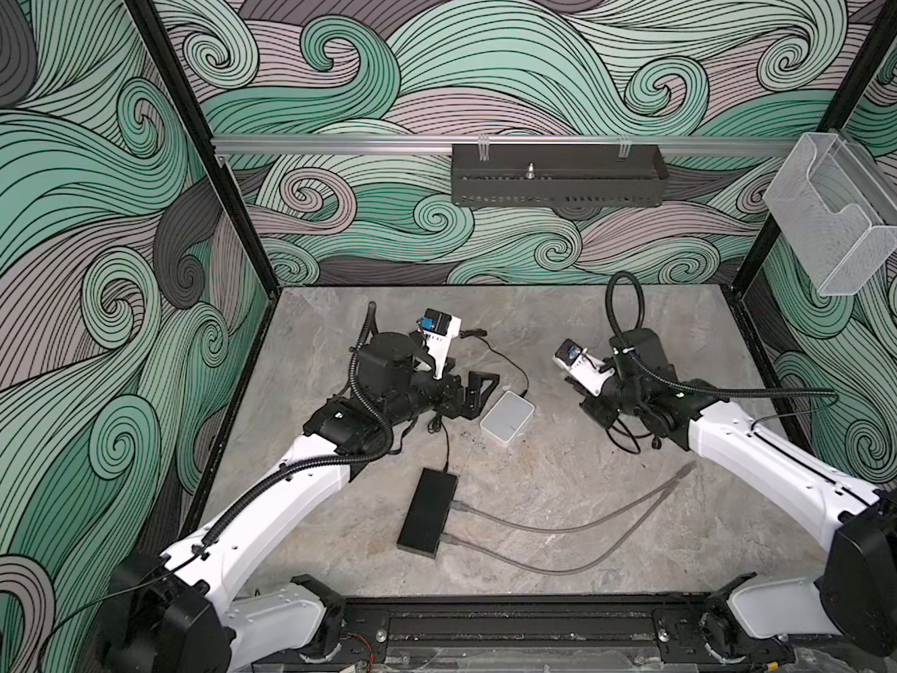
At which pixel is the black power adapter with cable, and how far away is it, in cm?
(434, 425), 98.5 cm
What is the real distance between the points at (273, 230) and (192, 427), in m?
0.48
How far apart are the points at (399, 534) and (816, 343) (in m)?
0.91
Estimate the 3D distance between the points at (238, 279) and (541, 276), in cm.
73.8
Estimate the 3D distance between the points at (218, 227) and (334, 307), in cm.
30.2
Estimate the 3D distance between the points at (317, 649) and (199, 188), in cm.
85.3
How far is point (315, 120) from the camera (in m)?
0.96
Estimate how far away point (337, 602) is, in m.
0.66
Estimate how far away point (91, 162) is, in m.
0.71
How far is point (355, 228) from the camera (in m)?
1.17
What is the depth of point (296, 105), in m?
0.94
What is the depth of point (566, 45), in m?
0.86
